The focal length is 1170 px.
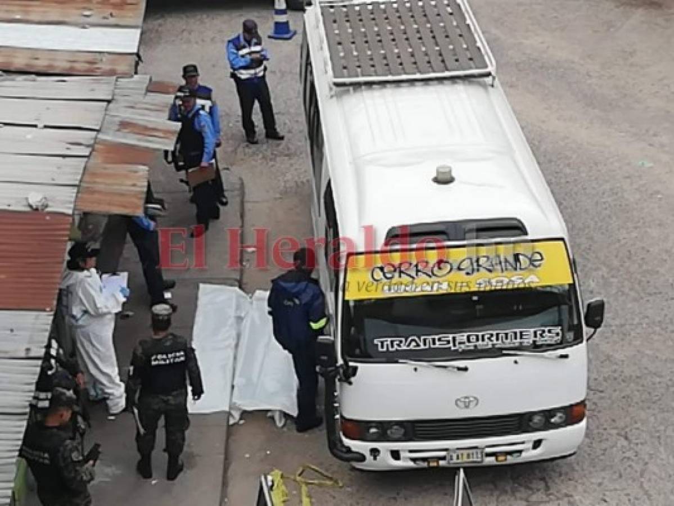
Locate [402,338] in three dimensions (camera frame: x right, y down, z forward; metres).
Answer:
(0.50, 0.65, 8.84)

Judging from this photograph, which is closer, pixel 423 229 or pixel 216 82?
pixel 423 229

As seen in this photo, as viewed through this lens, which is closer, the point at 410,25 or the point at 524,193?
the point at 524,193

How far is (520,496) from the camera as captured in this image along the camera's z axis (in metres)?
9.38

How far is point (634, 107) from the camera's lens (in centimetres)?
1622

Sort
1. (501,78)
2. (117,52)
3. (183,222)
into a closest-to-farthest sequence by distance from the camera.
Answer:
(117,52) → (183,222) → (501,78)

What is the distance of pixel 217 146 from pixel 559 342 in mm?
5694

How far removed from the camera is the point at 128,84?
11000 millimetres

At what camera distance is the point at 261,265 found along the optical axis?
13148mm

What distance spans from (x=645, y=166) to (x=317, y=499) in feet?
23.5

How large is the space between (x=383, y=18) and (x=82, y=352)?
457 cm

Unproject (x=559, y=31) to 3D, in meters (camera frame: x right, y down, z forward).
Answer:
(3.56, -3.55, 18.83)

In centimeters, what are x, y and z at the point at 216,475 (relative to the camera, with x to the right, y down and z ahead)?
(-101, 186, 980)

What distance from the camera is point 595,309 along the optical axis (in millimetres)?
8977

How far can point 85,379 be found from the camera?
10.4m

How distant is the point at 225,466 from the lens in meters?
9.96

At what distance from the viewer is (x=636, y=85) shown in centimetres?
1691

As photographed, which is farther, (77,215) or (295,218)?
(295,218)

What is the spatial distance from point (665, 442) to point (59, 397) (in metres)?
5.05

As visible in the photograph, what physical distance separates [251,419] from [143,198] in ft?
8.46

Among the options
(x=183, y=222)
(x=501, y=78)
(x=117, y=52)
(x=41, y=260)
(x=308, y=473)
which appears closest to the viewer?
(x=41, y=260)

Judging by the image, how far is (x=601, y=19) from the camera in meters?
19.2

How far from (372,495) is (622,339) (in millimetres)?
3260
